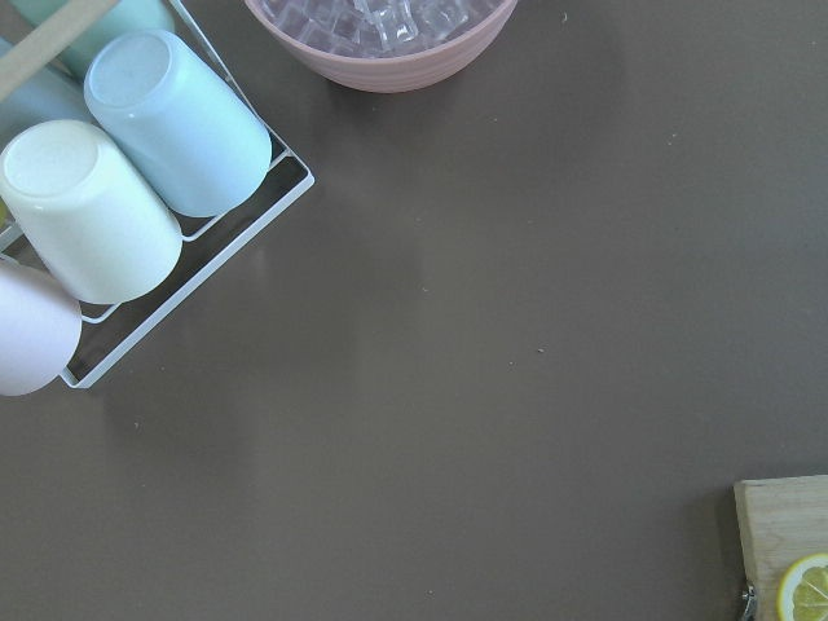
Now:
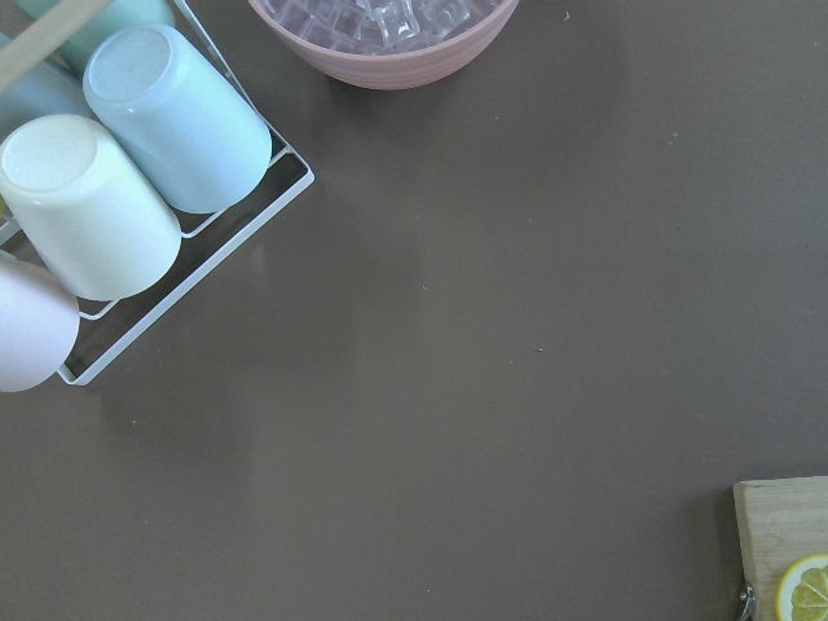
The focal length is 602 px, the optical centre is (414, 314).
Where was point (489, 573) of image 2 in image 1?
[491, 574]
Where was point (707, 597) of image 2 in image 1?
[708, 596]
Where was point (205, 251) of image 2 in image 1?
[205, 254]
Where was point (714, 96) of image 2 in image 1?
[713, 96]
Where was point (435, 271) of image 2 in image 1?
[435, 272]
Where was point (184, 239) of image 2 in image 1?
[185, 243]
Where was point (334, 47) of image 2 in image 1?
[333, 50]
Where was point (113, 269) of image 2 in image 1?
[114, 273]
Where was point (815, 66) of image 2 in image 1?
[814, 66]
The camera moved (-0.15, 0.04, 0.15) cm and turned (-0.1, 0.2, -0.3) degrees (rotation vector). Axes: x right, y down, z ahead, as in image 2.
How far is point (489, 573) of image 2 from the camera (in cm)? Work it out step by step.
In image 1: (491, 574)
Lens distortion: small
With the camera's turn undone = (491, 574) rotated by (0.1, -0.2, 0.3) degrees = (487, 573)
Shift in x = 487 − 489 = -2 px, too small to triangulate
Depth by eye ≈ 38.8 cm
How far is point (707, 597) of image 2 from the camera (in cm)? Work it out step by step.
In image 1: (708, 596)
Lens distortion: small
With the camera's turn undone = (708, 596) rotated by (0.1, -0.2, 0.3) degrees = (704, 596)
Shift in x = 704 − 707 = -3 px, too small to triangulate
Depth by eye ≈ 37.7 cm
